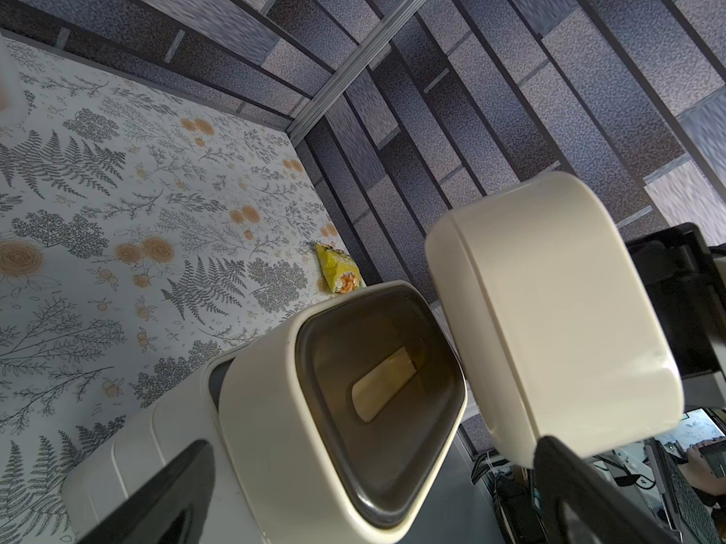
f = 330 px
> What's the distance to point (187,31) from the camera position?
618 mm.
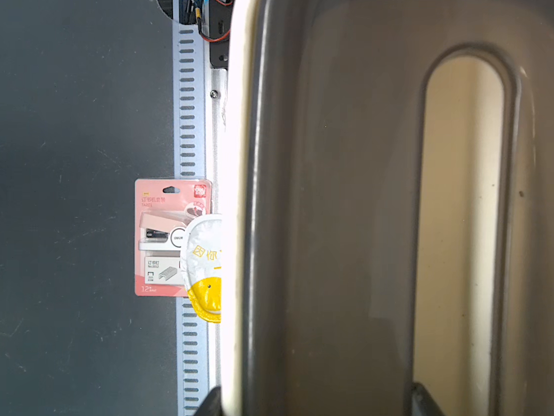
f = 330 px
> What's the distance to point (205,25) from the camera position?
428 mm.
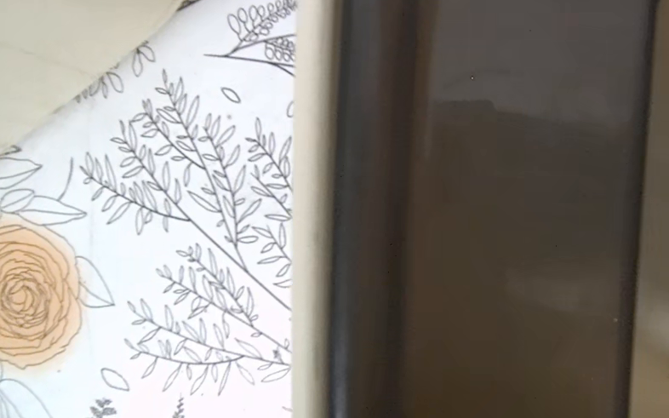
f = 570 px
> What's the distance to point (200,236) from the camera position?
170 mm.
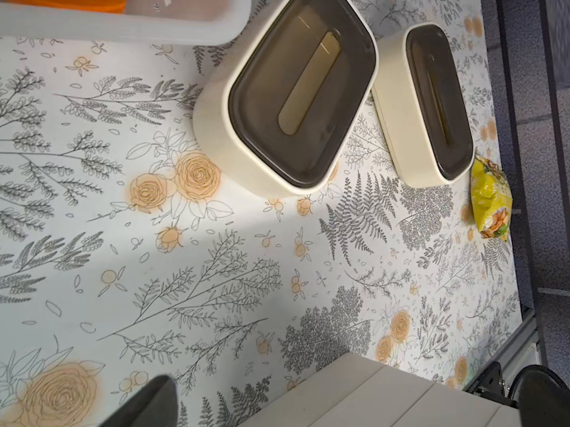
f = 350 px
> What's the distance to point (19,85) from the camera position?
260 mm.
